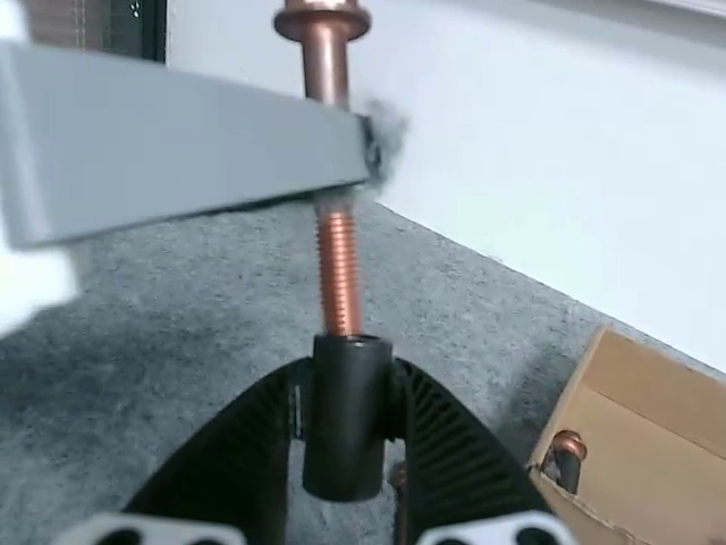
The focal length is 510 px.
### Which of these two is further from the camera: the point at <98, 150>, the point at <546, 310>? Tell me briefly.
The point at <546, 310> is deeper.

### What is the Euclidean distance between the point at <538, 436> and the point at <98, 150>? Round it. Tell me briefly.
About 12 in, straight-line.

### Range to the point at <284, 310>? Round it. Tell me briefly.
Depth: 14 in.

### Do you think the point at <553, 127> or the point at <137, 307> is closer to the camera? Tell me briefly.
The point at <137, 307> is nearer.

